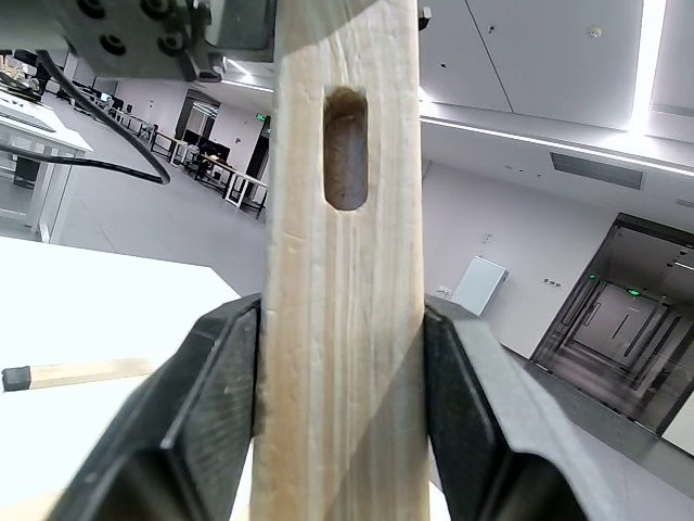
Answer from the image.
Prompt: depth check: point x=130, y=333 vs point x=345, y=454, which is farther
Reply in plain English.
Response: Probably point x=130, y=333.

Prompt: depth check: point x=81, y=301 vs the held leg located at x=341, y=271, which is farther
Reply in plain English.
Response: Probably point x=81, y=301.

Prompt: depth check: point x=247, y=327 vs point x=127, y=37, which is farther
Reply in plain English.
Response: Probably point x=127, y=37.

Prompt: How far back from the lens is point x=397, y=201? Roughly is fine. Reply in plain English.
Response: Roughly 0.09m.

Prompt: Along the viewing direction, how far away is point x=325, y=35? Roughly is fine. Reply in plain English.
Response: The camera is 0.09m from point x=325, y=35.

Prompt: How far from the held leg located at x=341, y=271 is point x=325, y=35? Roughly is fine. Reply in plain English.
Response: Roughly 0.07m.

